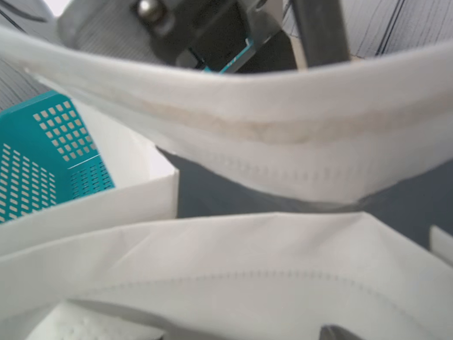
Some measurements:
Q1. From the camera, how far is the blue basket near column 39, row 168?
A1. Roughly 38.0 cm

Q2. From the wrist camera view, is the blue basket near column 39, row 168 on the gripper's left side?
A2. Yes

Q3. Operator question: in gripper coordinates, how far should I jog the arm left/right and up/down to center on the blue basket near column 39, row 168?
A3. Left: 26.0 cm, then down: 8.1 cm

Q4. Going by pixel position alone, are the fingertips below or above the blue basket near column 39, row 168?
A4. Below

